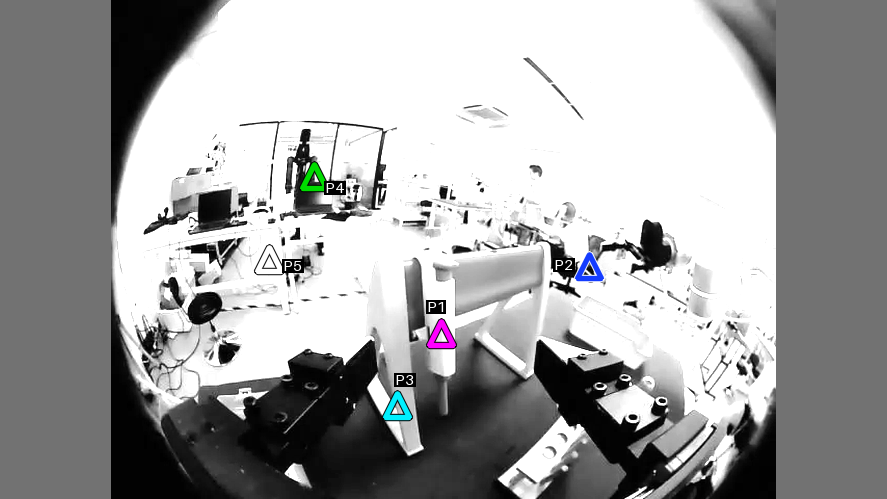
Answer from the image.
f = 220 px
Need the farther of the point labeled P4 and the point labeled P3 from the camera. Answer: point labeled P4
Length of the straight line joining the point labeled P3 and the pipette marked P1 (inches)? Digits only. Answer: 4.2
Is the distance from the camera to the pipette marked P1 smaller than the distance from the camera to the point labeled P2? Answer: Yep
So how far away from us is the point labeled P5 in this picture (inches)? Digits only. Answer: 82.0
